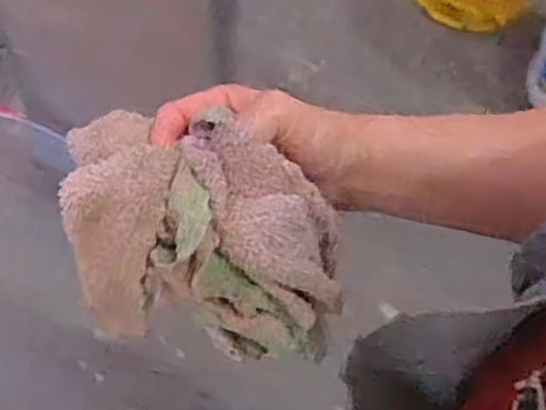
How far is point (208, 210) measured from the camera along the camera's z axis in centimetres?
34.7

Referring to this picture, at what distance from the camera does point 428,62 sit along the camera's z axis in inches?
61.16

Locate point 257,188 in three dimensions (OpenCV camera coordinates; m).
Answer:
(-0.008, -0.009, 0.365)

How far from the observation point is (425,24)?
156.6cm

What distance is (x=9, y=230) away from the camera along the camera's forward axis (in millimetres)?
1343

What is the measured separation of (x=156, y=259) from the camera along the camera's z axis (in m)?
0.36

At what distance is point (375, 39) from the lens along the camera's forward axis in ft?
5.07

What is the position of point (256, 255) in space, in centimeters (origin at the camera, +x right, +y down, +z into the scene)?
(-0.9, 2.3, 35.9)

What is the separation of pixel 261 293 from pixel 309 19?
4.044ft

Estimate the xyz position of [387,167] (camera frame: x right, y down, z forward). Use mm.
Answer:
(63, -22, 409)

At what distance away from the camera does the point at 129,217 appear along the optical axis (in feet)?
1.16

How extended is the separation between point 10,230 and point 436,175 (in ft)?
3.60

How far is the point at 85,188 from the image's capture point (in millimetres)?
351

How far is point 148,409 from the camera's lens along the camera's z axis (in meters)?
1.26
